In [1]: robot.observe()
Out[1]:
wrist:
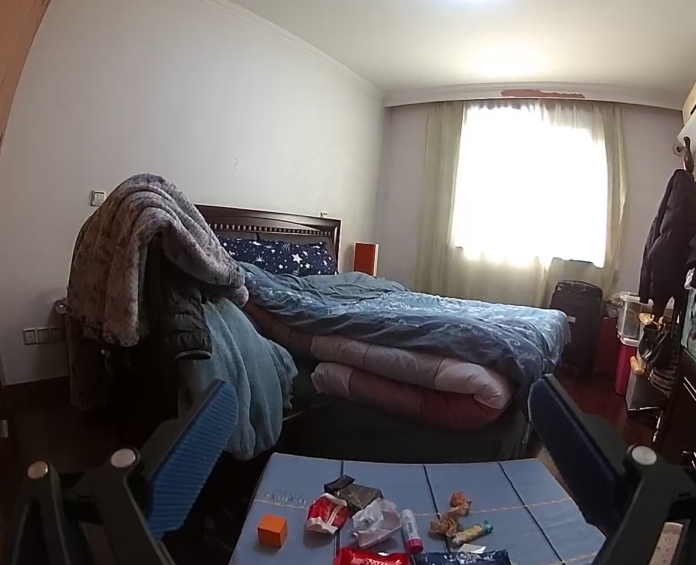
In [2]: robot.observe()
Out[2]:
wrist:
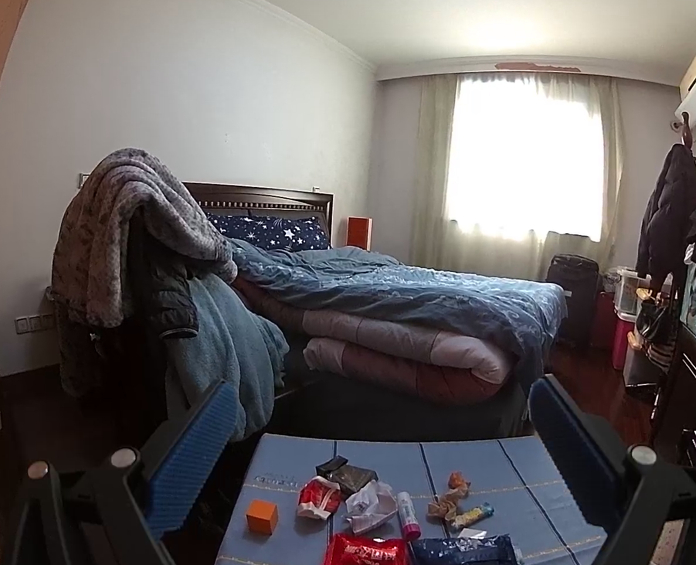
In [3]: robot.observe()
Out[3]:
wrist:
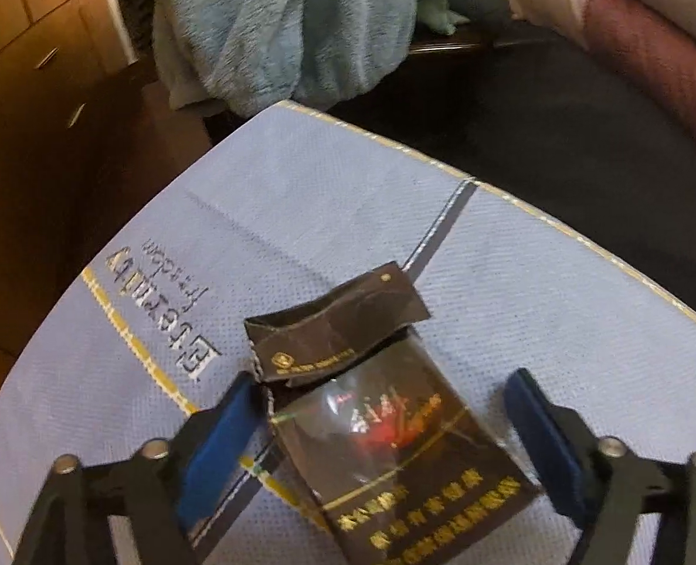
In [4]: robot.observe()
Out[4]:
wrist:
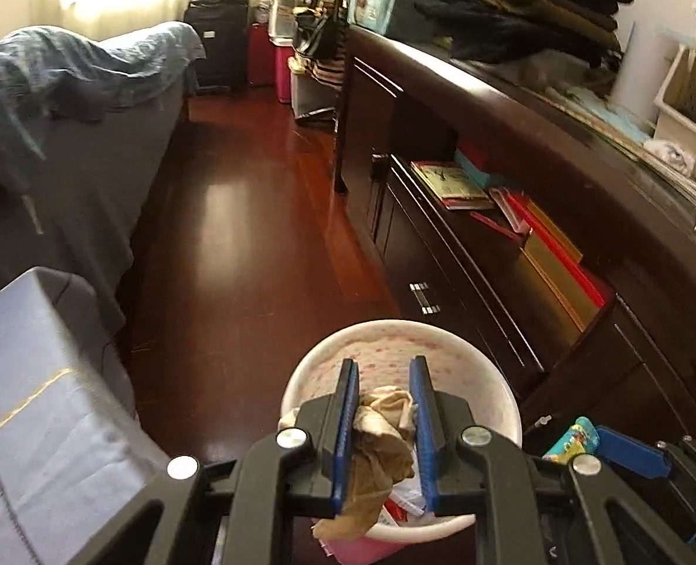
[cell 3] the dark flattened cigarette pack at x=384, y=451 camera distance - 89 millimeters
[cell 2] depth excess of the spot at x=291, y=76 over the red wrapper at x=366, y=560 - 2245 millimeters
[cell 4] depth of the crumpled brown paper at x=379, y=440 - 93 millimeters
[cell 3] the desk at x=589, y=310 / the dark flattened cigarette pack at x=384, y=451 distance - 105 millimeters
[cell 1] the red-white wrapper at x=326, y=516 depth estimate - 458 millimeters
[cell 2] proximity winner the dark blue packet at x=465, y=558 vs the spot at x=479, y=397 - The dark blue packet at x=465, y=558
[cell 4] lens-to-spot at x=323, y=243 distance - 1122 millimeters
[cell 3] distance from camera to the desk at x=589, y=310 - 127 millimeters
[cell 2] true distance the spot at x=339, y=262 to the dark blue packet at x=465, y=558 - 2049 millimeters
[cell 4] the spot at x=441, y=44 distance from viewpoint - 625 millimeters
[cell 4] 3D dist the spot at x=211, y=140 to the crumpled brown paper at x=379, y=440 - 1806 millimeters
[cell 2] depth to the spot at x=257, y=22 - 2161 millimeters
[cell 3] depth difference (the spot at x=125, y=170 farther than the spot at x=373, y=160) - 844 millimeters
